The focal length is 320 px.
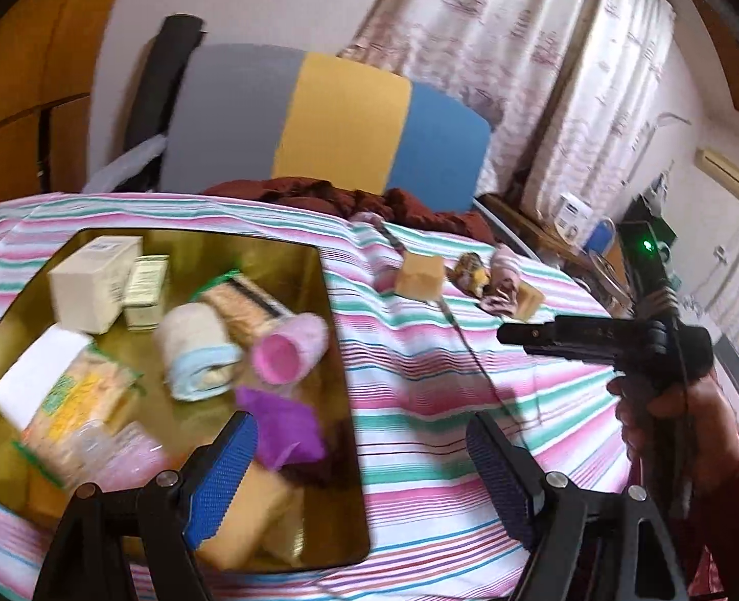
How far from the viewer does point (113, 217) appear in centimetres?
32.3

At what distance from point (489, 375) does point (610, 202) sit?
1.951m

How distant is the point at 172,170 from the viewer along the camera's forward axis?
31.05 inches

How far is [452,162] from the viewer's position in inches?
41.62

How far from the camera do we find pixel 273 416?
159mm

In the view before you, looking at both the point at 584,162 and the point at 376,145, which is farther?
the point at 584,162

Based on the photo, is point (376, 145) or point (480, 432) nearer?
point (480, 432)

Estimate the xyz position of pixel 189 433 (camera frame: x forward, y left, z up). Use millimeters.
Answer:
(168, 118, -85)

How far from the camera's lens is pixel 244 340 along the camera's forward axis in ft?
0.752

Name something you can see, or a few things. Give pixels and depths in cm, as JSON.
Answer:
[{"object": "small pale green-lettered carton", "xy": [145, 291], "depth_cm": 21.3}, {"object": "white cardboard box", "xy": [93, 284], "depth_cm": 16.0}]

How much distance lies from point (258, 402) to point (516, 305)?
404 millimetres

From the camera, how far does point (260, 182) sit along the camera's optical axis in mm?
693

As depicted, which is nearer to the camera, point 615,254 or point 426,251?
point 426,251

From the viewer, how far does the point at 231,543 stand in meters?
0.099

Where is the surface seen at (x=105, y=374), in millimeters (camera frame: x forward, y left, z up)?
(149, 174, -44)

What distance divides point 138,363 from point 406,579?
241 millimetres

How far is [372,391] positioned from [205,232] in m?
0.215

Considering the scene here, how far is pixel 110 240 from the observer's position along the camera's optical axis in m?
0.215
